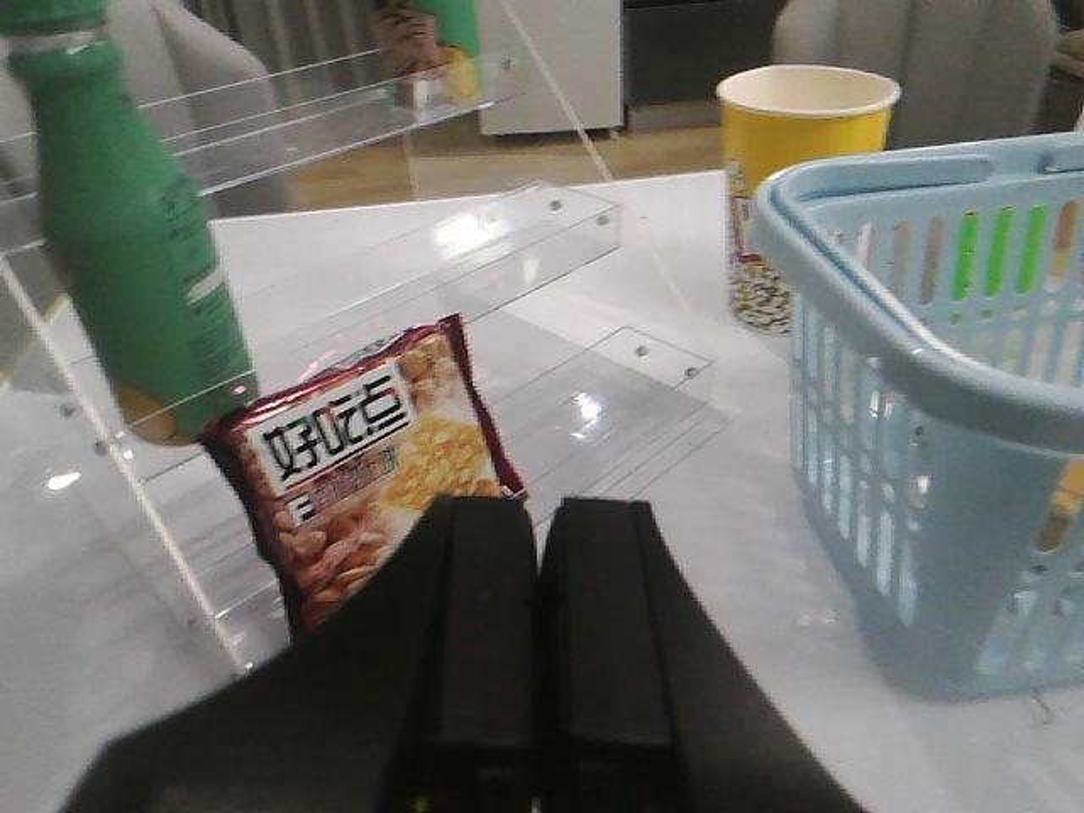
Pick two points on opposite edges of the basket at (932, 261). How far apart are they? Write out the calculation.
Real size ≈ 26.7 cm
Opposite edges: (915, 149), (973, 694)
Size in the image = √((973 - 915)² + (694 - 149)²) = 548 px
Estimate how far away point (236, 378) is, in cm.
39.6
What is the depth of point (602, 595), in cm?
9.0
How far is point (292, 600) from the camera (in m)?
0.393
